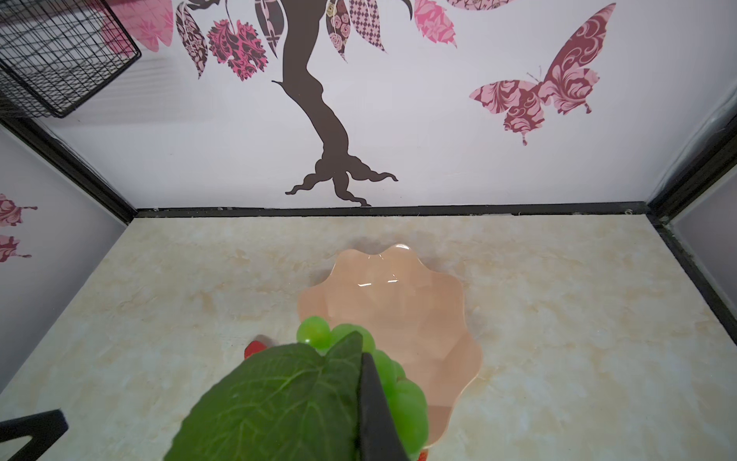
Judging by depth only, is the surface at (128, 373) nearer to the viewer than the surface at (99, 296)? Yes
How far off is the surface at (500, 267) from the surface at (581, 165)? Report lengths in millimetres. About 236 millimeters
Is it the surface at (508, 87) or the surface at (500, 267) that's farther from the camera? The surface at (500, 267)
Now determine: the surface at (288, 66) or the surface at (581, 165), which is farther from the camera? The surface at (581, 165)
